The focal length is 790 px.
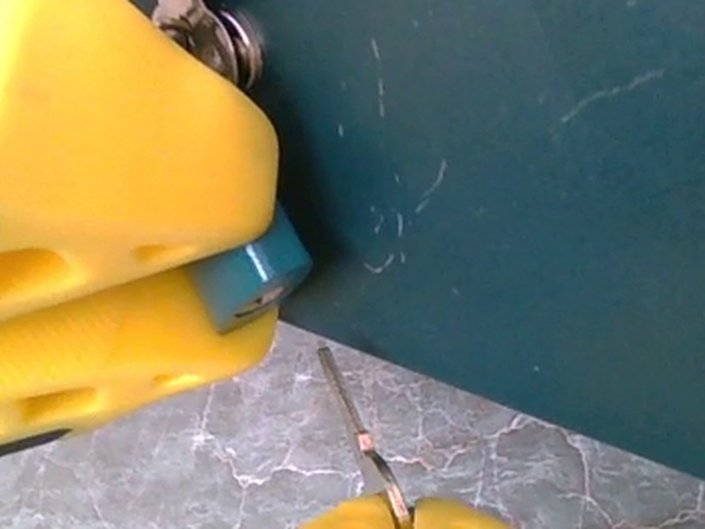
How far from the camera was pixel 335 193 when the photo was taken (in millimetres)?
99

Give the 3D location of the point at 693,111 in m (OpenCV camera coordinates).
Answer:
(0.027, -0.012, 0.059)

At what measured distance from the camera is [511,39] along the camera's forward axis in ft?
0.223

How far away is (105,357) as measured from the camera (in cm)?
10.2

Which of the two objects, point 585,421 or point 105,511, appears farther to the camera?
point 105,511

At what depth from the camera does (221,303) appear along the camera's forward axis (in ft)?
0.343

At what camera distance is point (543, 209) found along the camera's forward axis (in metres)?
0.074

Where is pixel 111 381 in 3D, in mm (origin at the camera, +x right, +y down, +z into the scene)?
(-32, 16, 107)

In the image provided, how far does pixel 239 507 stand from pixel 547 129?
0.570 ft

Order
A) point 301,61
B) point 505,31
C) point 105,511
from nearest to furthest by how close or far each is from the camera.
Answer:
point 505,31 → point 301,61 → point 105,511

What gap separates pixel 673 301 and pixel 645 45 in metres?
0.023

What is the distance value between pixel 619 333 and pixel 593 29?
0.029m

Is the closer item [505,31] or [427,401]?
[505,31]

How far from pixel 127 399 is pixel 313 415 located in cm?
10.7

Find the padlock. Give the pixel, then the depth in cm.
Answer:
[265, 271], 9.6 cm

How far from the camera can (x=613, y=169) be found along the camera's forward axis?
0.066 m

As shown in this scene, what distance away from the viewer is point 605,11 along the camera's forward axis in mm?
60

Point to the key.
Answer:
[359, 435]

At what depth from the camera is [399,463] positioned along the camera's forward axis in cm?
19.3
